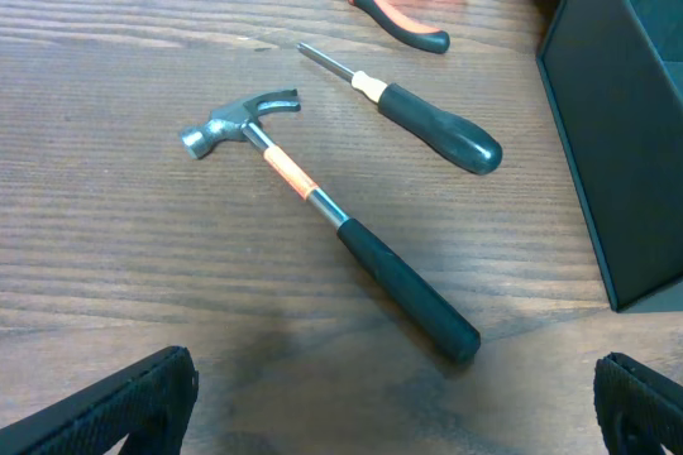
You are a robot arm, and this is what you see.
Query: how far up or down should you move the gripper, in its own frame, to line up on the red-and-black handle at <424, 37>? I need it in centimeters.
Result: The gripper should go 6.7 centimeters up.
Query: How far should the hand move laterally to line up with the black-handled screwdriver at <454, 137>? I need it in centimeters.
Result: Maybe 3.1 centimeters right.
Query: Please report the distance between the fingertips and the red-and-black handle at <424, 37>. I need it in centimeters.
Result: It's 23.2 centimeters.
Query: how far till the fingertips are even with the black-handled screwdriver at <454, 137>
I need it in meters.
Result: 0.147 meters.
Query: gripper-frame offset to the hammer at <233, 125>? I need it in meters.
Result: The gripper should go 0.086 meters left, 0.026 meters up and 0.147 meters forward.
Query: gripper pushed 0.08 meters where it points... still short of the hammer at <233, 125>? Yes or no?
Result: yes
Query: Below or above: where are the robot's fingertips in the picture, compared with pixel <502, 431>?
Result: In the picture, the robot's fingertips are above pixel <502, 431>.
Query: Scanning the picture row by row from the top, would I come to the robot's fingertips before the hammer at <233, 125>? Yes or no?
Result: No.
